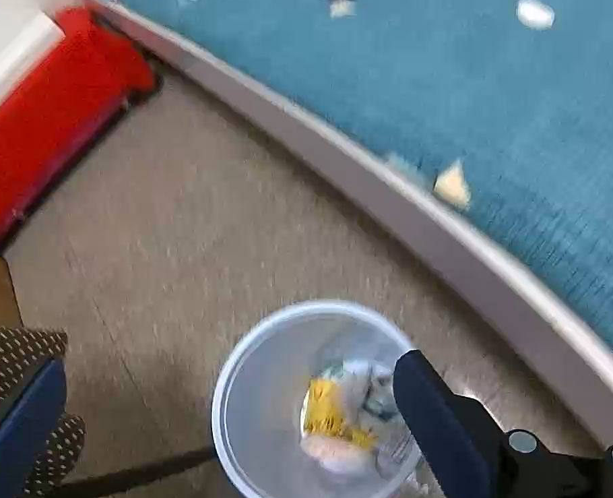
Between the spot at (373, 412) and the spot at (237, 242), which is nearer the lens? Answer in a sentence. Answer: Comparing the spot at (237, 242) with the spot at (373, 412), the nearer to the camera is the spot at (373, 412).
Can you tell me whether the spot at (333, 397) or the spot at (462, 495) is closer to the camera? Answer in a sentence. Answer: Of the spot at (333, 397) and the spot at (462, 495), the camera is closer to the spot at (462, 495).
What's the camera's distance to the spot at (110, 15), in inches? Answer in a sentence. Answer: The distance between the camera and the spot at (110, 15) comes out to 33.0 inches.
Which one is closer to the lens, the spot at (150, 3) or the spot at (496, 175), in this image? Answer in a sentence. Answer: Out of the spot at (150, 3) and the spot at (496, 175), closest to the camera is the spot at (496, 175).
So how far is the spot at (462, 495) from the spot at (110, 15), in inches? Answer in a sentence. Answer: The estimated distance from the spot at (110, 15) to the spot at (462, 495) is 44.1 inches.
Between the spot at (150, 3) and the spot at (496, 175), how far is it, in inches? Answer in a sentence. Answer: distance from the spot at (496, 175) to the spot at (150, 3) is roughly 25.4 inches
